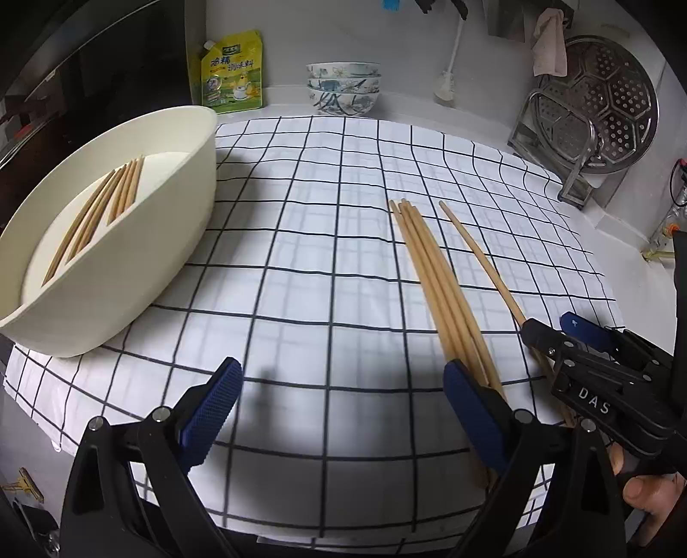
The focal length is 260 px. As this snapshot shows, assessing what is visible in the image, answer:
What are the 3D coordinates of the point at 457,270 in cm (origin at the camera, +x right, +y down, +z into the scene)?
(9.1, -1.4, 19.5)

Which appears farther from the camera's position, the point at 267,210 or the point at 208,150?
the point at 267,210

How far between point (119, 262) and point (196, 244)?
77mm

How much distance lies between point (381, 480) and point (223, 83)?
596 mm

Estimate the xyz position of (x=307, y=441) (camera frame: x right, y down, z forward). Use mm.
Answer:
(-18, 77, 115)

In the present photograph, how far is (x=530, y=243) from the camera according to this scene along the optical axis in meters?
0.23

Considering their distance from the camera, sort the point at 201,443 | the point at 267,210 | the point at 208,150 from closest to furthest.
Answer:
the point at 201,443 → the point at 208,150 → the point at 267,210

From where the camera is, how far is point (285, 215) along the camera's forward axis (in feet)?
0.69

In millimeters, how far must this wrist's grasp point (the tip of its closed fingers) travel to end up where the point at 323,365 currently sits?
17

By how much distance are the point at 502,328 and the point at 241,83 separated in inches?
21.67

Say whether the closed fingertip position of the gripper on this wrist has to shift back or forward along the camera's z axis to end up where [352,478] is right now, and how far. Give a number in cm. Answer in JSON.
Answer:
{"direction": "back", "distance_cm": 2.6}

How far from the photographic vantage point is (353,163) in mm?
275

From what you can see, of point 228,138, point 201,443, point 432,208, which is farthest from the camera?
point 228,138

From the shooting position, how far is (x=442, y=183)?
273 mm

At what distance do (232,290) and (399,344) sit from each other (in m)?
0.11

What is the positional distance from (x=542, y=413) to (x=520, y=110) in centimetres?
59.9

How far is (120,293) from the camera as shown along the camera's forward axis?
107 mm

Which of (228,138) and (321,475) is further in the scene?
(228,138)

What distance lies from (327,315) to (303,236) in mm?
72

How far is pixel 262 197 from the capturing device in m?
0.22

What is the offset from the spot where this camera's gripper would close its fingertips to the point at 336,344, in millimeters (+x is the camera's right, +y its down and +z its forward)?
(-4, -2, 19)

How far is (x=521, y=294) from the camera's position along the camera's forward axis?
189 millimetres

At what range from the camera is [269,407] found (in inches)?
4.86

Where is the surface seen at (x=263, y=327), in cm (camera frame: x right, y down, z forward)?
(-4.7, 2.4, 15.1)

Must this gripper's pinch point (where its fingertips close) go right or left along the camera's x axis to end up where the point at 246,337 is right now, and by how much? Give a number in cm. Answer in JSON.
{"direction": "left", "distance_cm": 5.7}

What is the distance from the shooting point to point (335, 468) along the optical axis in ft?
0.35

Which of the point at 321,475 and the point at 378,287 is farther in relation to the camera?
the point at 378,287
